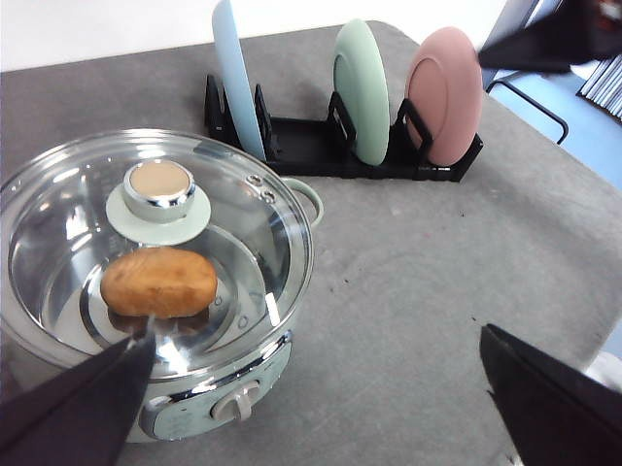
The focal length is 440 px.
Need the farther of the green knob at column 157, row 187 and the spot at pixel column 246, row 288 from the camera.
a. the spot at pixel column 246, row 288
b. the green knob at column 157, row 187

a. the spot at pixel column 246, row 288

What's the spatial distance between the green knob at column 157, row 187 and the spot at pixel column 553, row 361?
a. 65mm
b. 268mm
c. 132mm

b. 268mm

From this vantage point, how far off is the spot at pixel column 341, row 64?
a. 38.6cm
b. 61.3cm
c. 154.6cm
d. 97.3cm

b. 61.3cm

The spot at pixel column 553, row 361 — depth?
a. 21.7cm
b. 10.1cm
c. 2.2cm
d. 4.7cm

b. 10.1cm

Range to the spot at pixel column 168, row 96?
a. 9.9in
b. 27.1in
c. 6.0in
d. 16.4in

b. 27.1in

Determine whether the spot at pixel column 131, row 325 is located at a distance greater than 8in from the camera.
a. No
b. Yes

b. Yes

